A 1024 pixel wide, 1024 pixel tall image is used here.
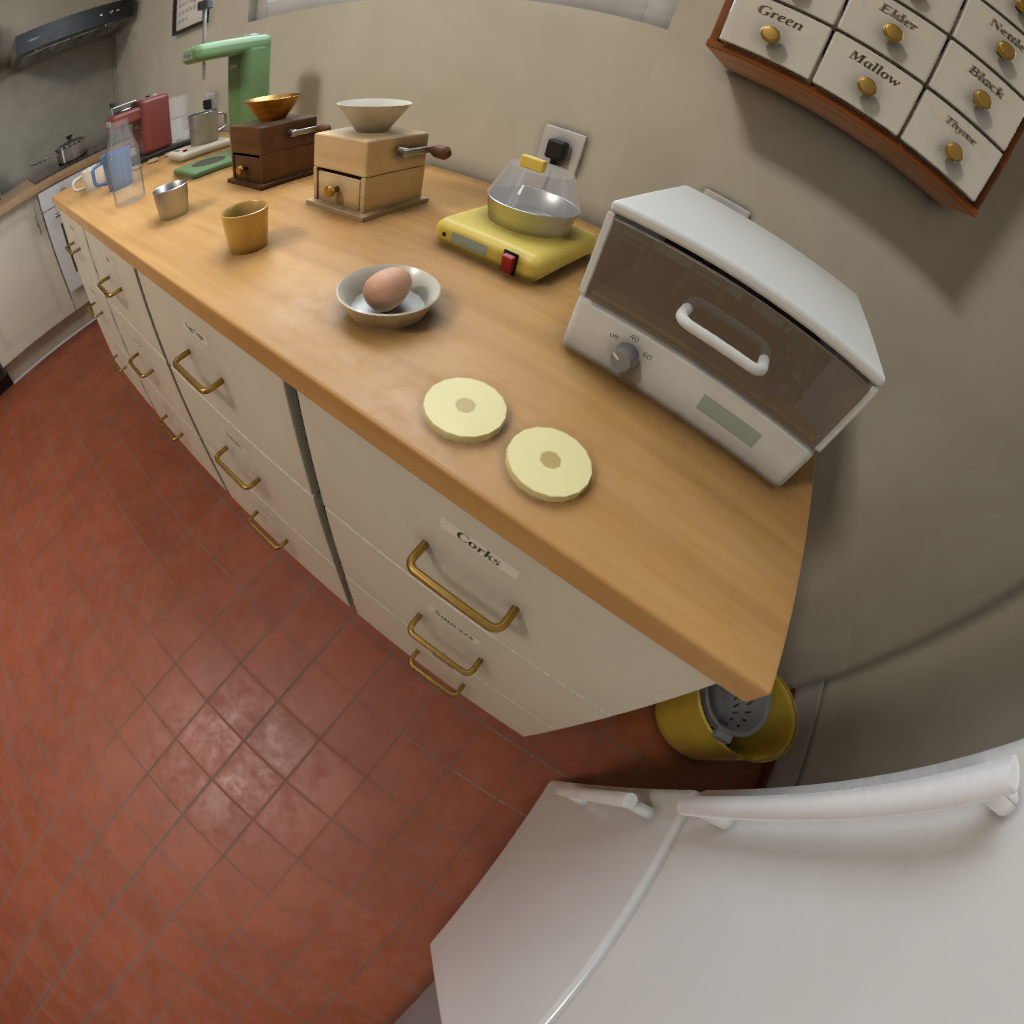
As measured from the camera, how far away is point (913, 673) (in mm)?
772

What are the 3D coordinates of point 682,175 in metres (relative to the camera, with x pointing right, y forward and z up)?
(0.282, 0.546, 0.557)

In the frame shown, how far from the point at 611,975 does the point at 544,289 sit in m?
0.803

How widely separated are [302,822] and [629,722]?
3.024ft

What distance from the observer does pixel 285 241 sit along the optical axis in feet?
1.571

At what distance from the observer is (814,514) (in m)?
0.828

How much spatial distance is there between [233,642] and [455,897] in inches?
34.88

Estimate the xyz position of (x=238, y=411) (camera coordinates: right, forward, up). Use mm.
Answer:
(-418, 575, 154)

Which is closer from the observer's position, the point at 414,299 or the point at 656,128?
the point at 414,299

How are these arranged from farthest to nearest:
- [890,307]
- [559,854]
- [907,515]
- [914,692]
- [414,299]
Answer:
[914,692] → [907,515] → [559,854] → [890,307] → [414,299]

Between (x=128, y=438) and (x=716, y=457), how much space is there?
1872mm

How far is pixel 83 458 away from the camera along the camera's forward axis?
1.131 m

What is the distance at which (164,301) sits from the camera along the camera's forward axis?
492mm

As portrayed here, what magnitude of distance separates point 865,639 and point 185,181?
189.3 cm

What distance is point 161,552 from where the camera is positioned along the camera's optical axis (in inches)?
42.06

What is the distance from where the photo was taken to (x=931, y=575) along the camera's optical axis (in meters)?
0.695

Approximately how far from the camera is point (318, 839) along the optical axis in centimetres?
80.2

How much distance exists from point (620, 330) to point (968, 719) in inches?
43.36

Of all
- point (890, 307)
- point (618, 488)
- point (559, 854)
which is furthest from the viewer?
point (559, 854)

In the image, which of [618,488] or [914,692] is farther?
[914,692]

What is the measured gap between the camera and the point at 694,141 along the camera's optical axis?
0.490 m

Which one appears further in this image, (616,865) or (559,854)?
(559,854)

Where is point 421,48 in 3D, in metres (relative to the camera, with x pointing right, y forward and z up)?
(-0.187, 0.536, 0.955)
